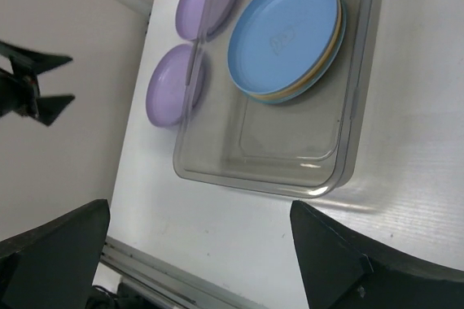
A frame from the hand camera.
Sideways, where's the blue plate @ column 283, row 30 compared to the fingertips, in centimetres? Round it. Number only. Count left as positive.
-12
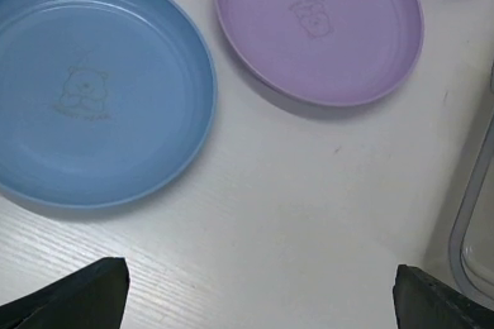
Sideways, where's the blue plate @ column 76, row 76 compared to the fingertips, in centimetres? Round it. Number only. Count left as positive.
15
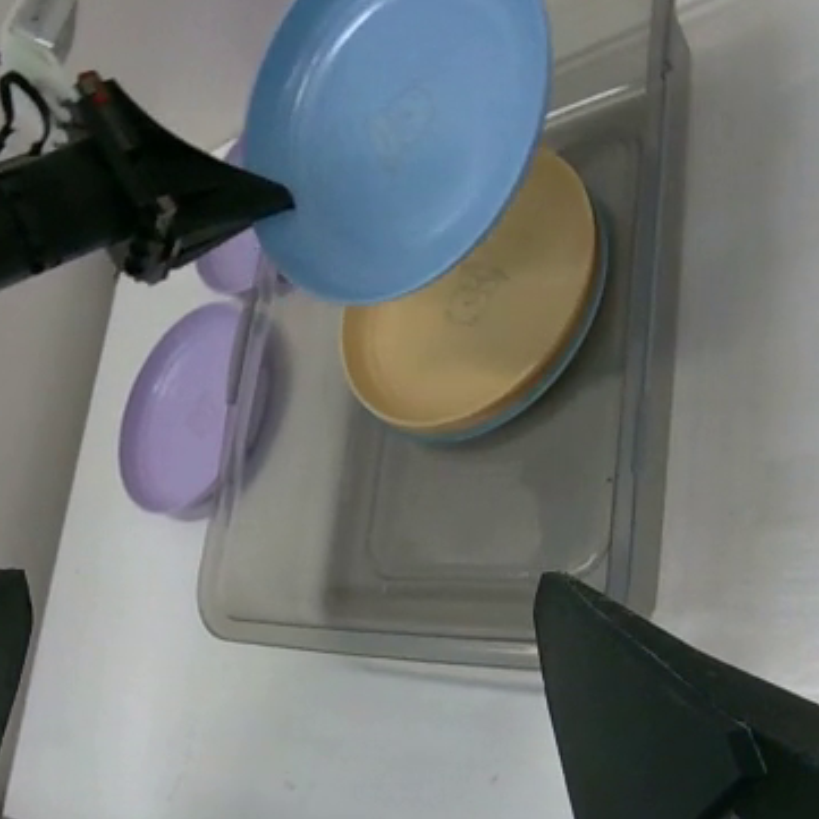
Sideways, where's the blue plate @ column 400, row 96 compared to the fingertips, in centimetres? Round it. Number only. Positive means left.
-5
